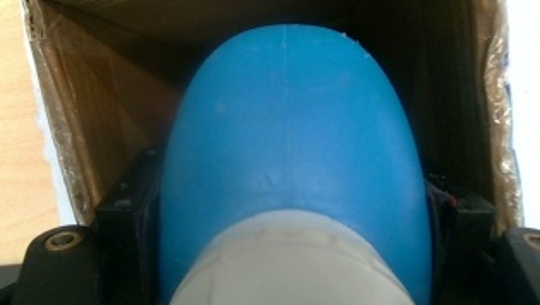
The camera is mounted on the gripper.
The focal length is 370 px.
Looking through the camera, the spot at column 381, row 117 is about 8.0 cm away.
Of the spot at column 96, row 59 and the spot at column 270, row 204, the lower depth value goes to the spot at column 270, row 204.
The distance separating the spot at column 60, row 71 and the spot at column 102, row 96 is roughly 1.8 cm.
Taking depth into account, the spot at column 381, row 117 and the spot at column 96, row 59 are 7.9 cm apart.
The spot at column 122, row 213 sits 6.8 cm from the camera.
Measured in 3D, the distance from the spot at column 270, row 204 to the spot at column 122, row 213 is 2.8 cm.
Relative to the camera, the spot at column 102, row 96 is deeper than the spot at column 287, row 110 by 2.7 cm.
